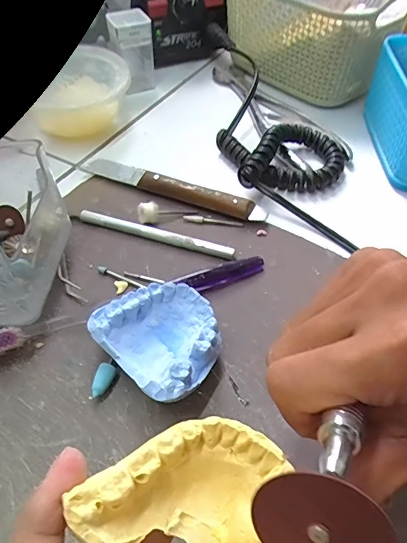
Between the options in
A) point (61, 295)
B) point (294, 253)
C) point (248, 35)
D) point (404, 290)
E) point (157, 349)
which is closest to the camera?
point (404, 290)

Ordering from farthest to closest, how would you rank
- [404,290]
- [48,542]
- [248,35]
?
[248,35]
[404,290]
[48,542]

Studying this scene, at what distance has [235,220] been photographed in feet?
1.028

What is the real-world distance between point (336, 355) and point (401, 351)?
0.019 meters

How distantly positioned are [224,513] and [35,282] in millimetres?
178

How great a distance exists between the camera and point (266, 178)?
1.122 feet

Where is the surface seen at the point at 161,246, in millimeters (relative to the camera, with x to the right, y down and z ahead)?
(-29, -16, 299)

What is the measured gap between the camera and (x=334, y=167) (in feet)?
1.121

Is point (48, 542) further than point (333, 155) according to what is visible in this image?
No

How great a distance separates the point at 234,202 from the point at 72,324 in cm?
14.1

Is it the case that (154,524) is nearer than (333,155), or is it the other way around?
(154,524)

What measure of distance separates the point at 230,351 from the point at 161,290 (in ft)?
0.174

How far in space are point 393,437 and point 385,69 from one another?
32.4 cm

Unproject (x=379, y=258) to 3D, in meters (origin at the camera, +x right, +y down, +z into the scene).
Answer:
(0.067, -0.005, 0.164)

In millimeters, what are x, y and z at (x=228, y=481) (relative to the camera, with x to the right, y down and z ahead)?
(8, 68, 134)

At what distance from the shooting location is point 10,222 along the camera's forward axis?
0.277 meters

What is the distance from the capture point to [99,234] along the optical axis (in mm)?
305

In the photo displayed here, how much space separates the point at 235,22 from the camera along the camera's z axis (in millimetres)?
437

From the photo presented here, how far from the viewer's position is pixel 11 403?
0.222m

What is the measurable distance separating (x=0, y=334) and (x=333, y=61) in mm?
344

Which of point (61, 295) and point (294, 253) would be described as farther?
point (294, 253)

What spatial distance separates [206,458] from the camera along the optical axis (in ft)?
0.442

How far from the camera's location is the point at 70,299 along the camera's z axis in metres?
0.268
